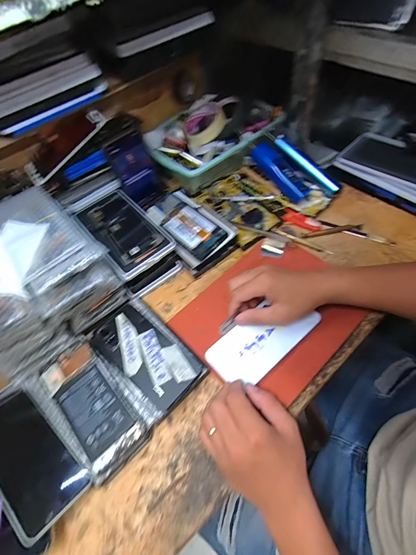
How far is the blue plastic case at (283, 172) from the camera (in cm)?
54.4
